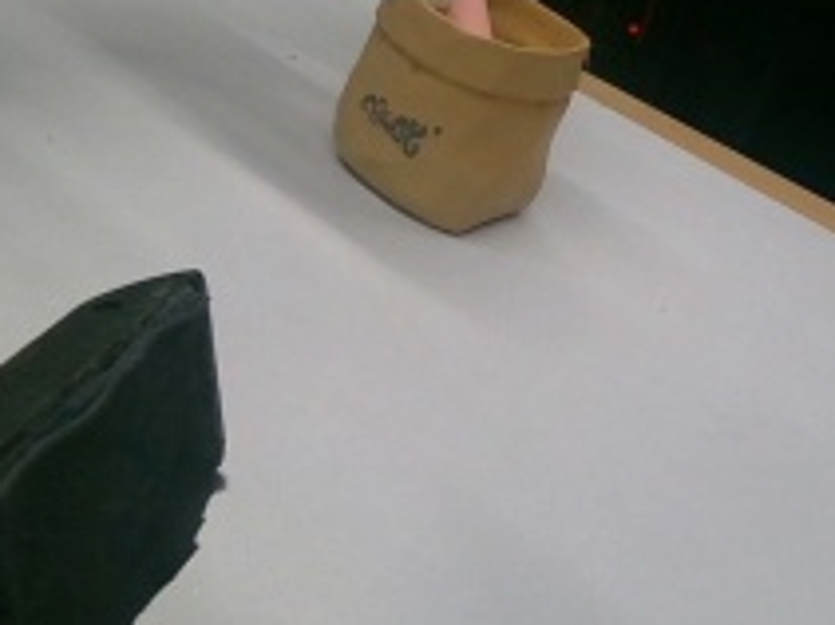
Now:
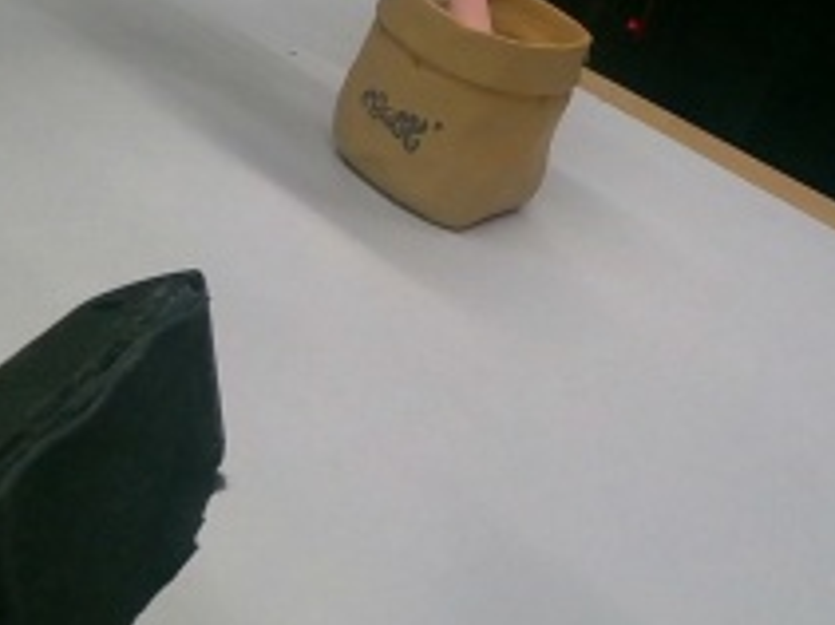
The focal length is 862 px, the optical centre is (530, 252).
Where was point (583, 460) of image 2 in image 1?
[582, 463]
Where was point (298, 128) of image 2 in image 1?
[299, 133]
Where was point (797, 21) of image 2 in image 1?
[798, 25]
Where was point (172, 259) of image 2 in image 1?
[172, 259]
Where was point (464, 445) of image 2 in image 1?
[464, 448]
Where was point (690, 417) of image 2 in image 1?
[689, 420]
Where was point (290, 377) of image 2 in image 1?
[290, 381]
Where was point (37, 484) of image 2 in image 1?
on the gripper
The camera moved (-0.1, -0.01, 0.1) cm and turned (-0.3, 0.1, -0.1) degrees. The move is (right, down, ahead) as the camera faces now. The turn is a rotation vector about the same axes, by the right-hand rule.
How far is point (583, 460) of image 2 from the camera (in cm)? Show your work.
Match in image 1: (582, 463)
Lens distortion: small
Corrected for the turn = (582, 463) rotated by (0.3, -0.1, 0.1) degrees = (580, 458)
Parallax in x = 580 - 583 = -3 px, too small to triangulate
Depth by eye: about 23.9 cm
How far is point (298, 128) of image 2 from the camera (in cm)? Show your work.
Match in image 1: (299, 133)
Lens distortion: small
Corrected for the turn = (299, 133) rotated by (0.3, -0.1, 0.1) degrees = (297, 128)
Parallax in x = 297 - 298 = -1 px, too small to triangulate
Depth by eye: about 35.4 cm
